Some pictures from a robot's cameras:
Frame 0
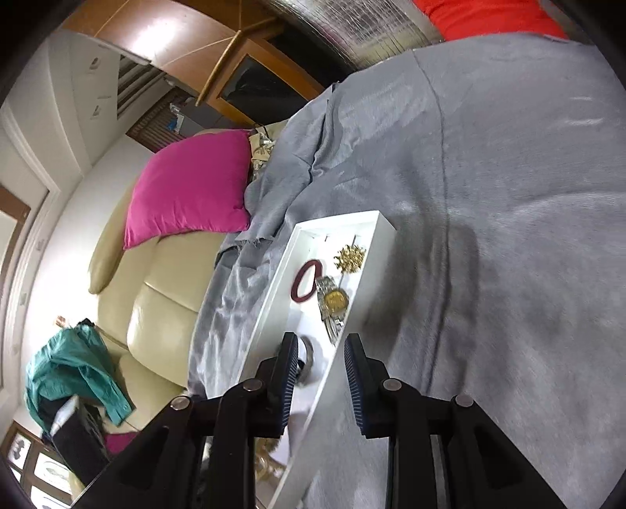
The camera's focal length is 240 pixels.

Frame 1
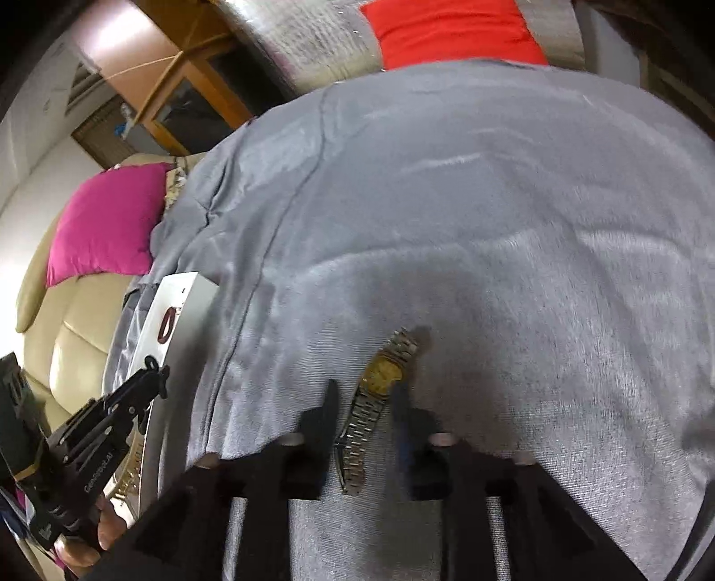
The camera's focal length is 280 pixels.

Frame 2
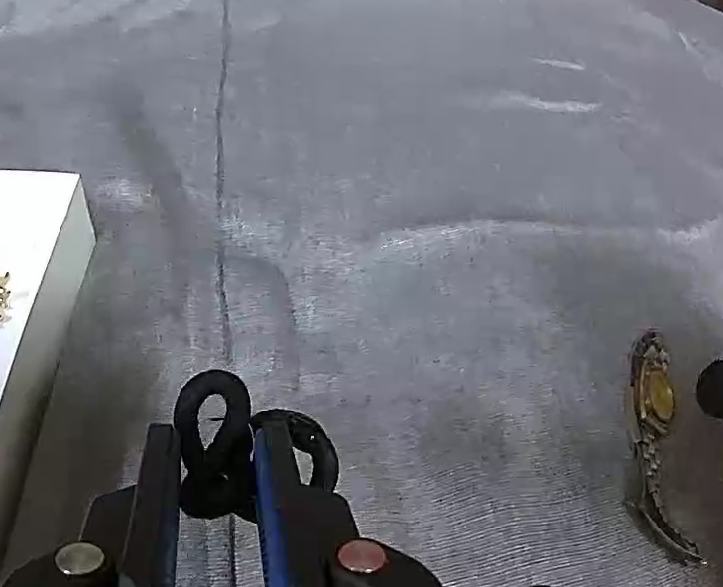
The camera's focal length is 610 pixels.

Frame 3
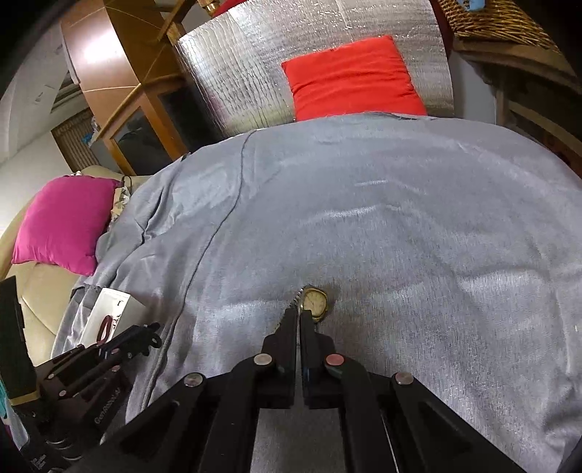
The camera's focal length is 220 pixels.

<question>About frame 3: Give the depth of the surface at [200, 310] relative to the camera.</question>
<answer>24.3cm</answer>
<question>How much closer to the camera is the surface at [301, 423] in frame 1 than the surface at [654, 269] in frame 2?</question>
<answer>19.0cm</answer>
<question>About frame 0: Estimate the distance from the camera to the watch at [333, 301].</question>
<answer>25.2cm</answer>
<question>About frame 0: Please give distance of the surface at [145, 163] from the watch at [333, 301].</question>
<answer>463.9cm</answer>
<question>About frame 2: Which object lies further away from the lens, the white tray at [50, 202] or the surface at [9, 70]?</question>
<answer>the surface at [9, 70]</answer>
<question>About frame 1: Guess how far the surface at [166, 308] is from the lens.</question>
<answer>34.1cm</answer>
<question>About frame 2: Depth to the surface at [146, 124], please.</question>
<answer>31.0cm</answer>
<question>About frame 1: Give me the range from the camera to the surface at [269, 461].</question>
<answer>7.1cm</answer>
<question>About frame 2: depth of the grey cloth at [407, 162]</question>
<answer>31.7cm</answer>
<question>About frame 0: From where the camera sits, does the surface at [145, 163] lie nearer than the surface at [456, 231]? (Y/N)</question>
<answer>N</answer>
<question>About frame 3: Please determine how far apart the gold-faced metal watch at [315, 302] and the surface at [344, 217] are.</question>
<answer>12.1cm</answer>
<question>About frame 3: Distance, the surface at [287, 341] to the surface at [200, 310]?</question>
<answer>18.6cm</answer>
